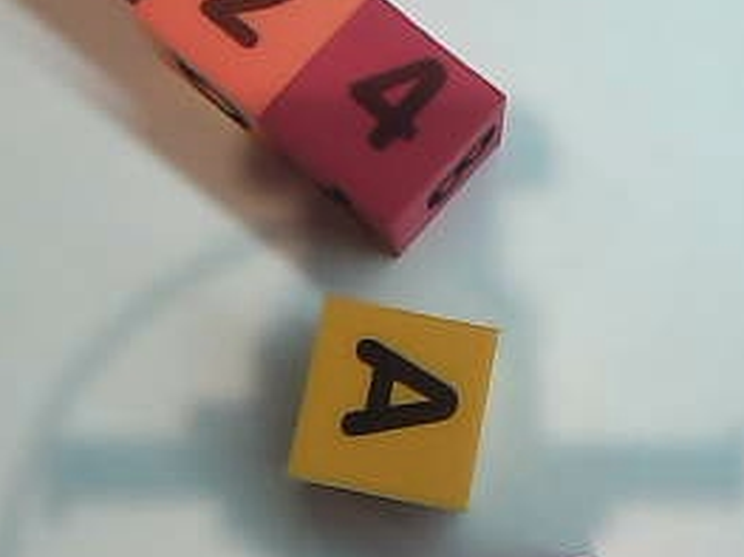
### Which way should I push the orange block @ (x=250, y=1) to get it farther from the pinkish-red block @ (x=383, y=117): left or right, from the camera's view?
left

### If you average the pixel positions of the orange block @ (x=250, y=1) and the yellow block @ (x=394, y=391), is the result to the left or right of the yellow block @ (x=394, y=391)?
left

